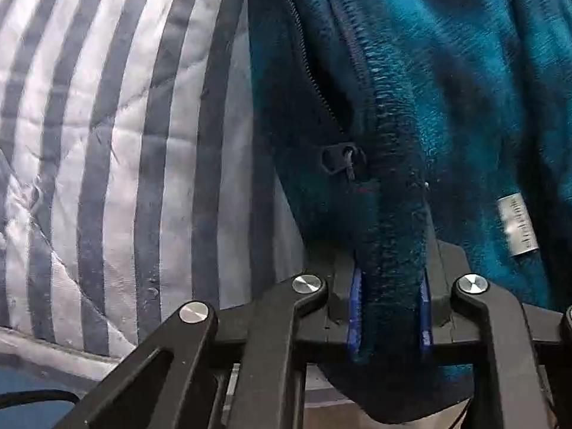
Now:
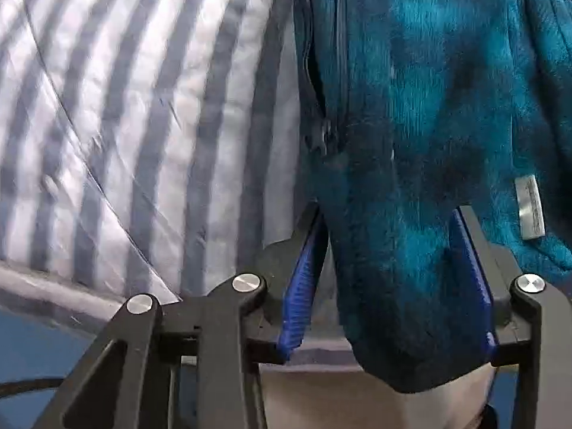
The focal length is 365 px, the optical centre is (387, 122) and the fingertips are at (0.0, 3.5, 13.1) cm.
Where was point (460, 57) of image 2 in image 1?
[449, 61]
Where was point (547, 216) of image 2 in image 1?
[536, 232]
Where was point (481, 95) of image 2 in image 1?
[469, 106]
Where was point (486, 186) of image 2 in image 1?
[472, 206]
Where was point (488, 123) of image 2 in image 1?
[475, 137]
